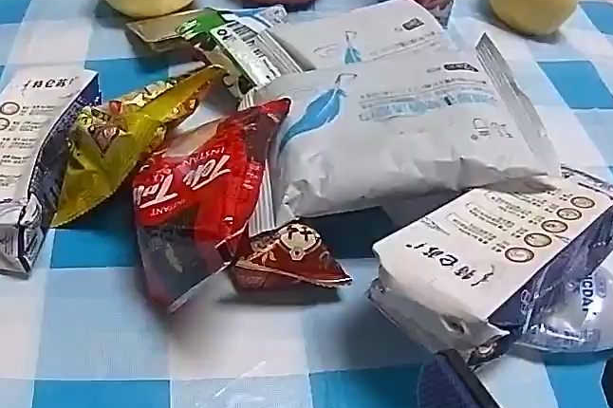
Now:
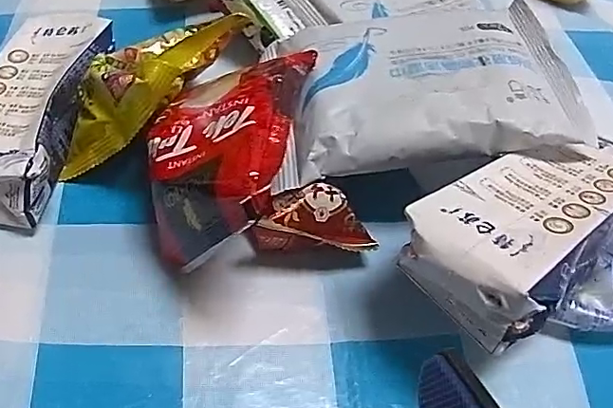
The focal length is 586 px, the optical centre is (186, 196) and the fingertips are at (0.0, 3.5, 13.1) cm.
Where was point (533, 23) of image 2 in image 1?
[499, 60]
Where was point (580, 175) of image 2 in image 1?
[543, 205]
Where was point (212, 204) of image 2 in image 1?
[192, 247]
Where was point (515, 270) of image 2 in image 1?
[476, 299]
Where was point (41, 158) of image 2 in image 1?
[33, 207]
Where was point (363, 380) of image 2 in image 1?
[340, 407]
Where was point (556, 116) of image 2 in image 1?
[519, 150]
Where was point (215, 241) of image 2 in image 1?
[197, 281]
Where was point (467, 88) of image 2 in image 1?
[432, 128]
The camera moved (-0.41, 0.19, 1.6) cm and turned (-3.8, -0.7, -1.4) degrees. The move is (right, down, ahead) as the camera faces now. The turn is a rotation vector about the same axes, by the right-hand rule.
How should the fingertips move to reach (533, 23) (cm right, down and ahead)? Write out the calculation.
Same point in image 1: (499, 60)
Lens distortion: too large to triangulate
Depth ≈ 23.8 cm
Right of the camera ≈ 16.8 cm
Down from the camera ≈ -8.4 cm
Offset = (right, down, depth) - fingertips = (16.8, -8.4, 23.8) - (0.0, 3.5, 13.1) = (16.8, -11.9, 10.7) cm
Between the fingers? no
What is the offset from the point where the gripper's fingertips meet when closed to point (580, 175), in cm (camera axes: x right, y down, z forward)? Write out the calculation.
Same point in image 1: (543, 205)
Lens distortion: too large to triangulate
Depth ≈ 19.5 cm
Right of the camera ≈ 15.7 cm
Down from the camera ≈ -0.8 cm
Offset = (right, down, depth) - fingertips = (15.7, -0.8, 19.5) - (0.0, 3.5, 13.1) = (15.7, -4.3, 6.4) cm
Between the fingers? no
